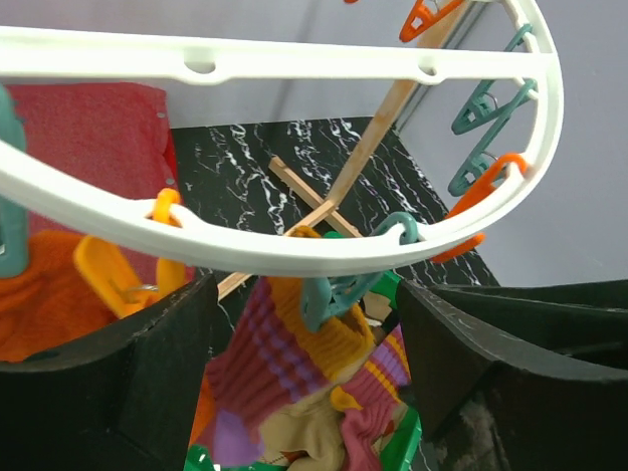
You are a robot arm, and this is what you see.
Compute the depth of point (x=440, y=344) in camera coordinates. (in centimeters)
10.2
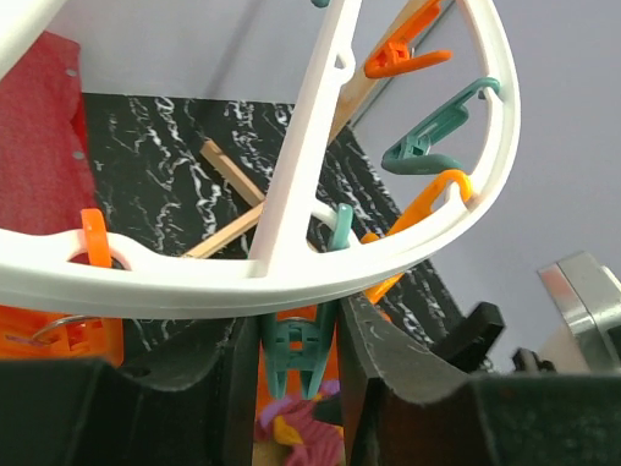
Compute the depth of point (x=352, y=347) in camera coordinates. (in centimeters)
9.7
